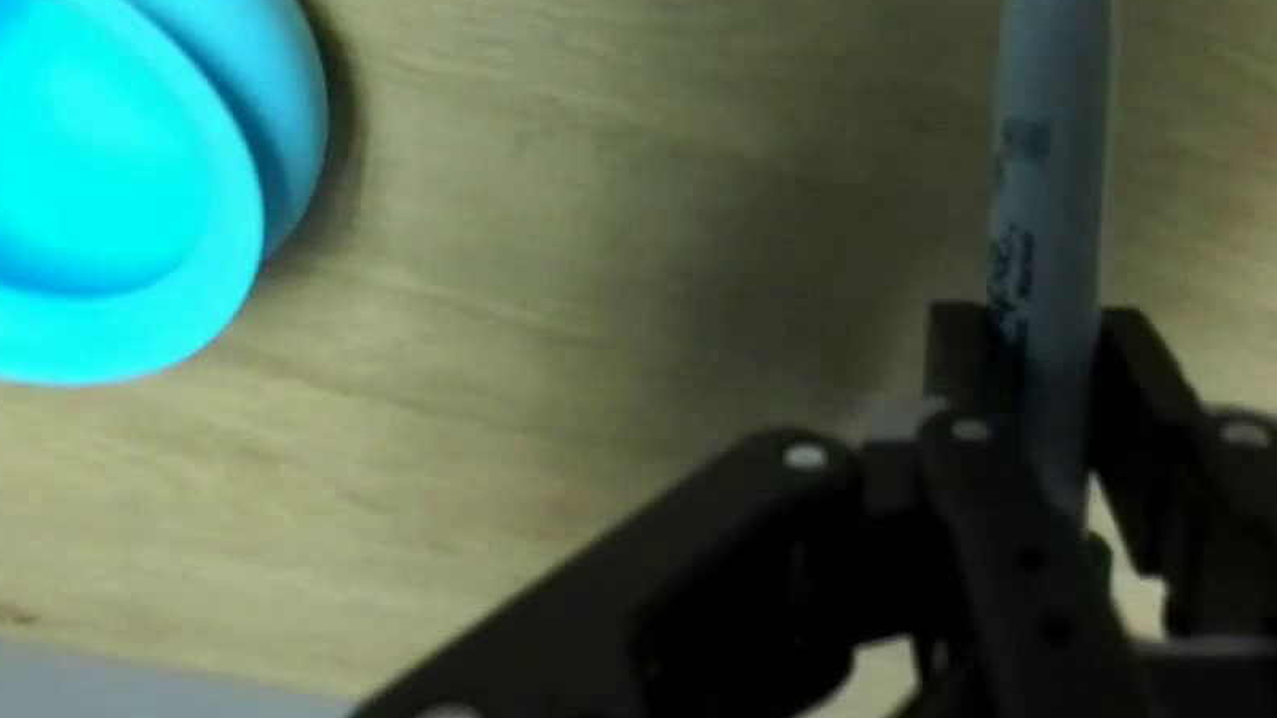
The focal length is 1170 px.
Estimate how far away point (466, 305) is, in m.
0.328
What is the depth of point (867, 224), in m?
0.315
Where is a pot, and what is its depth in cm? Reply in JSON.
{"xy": [29, 130], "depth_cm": 25.9}
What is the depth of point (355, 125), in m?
0.296
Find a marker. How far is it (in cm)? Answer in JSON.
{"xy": [1054, 114], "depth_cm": 15.2}
